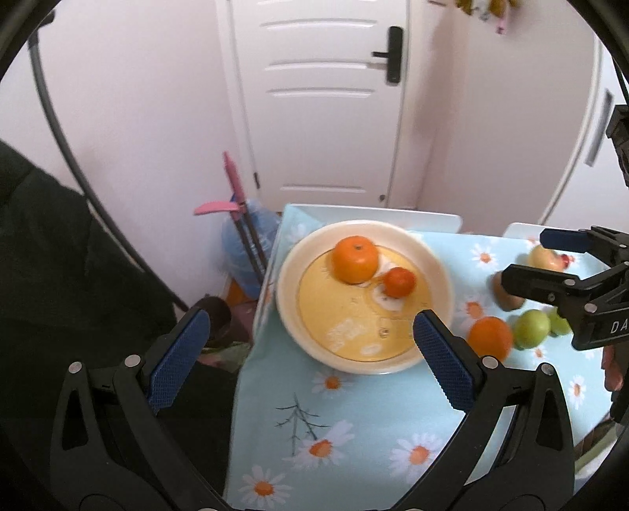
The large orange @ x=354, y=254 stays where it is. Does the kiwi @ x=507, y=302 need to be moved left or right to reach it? Left.
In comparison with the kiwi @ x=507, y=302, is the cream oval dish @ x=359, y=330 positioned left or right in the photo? Left.
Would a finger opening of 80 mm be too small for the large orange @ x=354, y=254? No.
